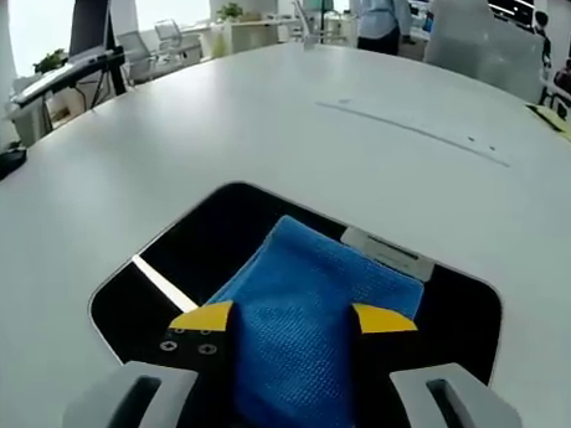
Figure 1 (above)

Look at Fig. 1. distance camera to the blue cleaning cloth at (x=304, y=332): 0.10m
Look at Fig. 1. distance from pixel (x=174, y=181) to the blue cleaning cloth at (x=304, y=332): 0.19m
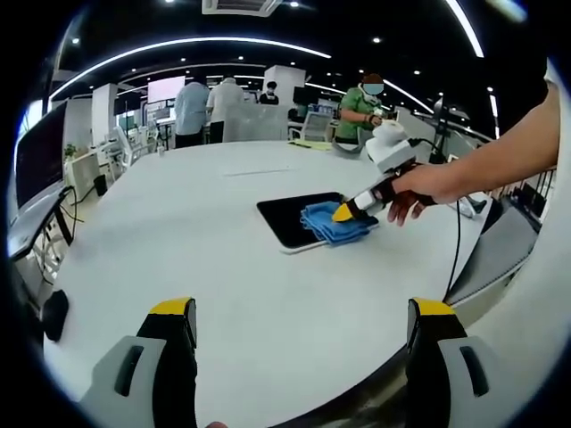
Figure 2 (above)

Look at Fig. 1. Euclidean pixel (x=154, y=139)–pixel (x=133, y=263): 0.20m
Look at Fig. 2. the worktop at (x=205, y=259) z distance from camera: 0.26m
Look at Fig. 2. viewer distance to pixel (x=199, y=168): 0.60m
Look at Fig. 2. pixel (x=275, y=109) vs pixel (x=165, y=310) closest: pixel (x=165, y=310)
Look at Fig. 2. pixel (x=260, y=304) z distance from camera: 0.21m
